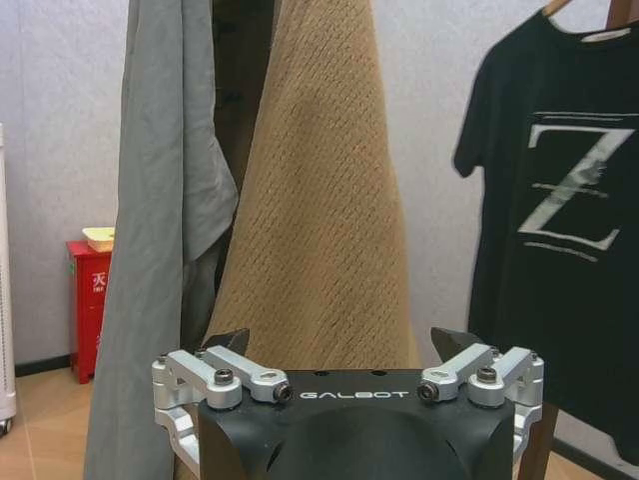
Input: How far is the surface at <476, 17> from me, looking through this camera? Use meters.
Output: ~1.376 m
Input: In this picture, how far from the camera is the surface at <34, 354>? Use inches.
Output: ~51.0 in
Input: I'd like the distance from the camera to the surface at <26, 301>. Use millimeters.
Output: ~1243 mm
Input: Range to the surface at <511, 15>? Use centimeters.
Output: ~129.8 cm
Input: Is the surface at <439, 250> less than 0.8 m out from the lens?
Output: nope
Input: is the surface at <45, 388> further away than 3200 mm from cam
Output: nope
